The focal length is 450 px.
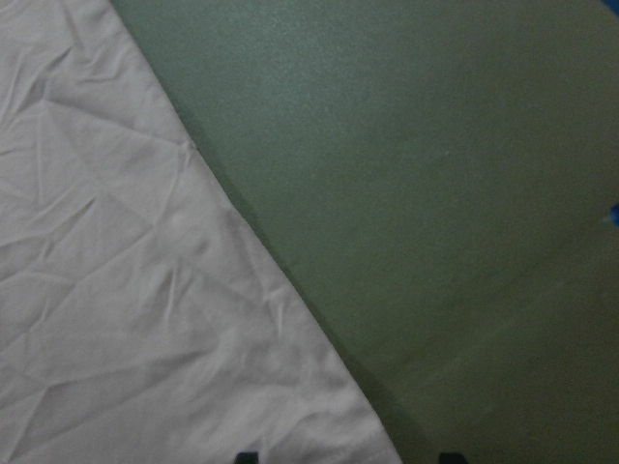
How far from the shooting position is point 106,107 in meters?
0.20

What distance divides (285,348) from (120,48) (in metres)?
0.15

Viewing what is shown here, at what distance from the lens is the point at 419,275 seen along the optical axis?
164mm

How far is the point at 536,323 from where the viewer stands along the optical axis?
15.3 centimetres

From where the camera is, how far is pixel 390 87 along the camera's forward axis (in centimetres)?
17.9

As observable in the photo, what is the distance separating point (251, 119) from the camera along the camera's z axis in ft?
0.61

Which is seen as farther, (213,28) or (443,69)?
(213,28)

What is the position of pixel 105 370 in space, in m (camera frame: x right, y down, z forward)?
(-0.083, 0.057, 0.182)

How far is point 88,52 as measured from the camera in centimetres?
20.7

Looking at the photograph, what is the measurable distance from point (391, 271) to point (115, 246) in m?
0.12

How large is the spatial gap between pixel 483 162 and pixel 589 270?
52mm

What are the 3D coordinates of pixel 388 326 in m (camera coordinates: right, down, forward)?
(0.028, 0.035, 0.163)

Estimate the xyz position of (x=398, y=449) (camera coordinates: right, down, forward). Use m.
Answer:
(0.030, 0.076, 0.154)

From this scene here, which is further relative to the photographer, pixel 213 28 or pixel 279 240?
pixel 213 28

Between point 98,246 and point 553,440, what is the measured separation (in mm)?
189

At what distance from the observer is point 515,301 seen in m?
0.16

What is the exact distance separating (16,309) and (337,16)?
18.4 centimetres

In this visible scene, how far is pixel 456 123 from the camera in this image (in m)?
0.17

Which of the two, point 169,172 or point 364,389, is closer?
point 364,389

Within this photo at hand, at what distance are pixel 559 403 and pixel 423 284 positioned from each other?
58mm

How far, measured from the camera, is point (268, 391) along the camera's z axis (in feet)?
0.56
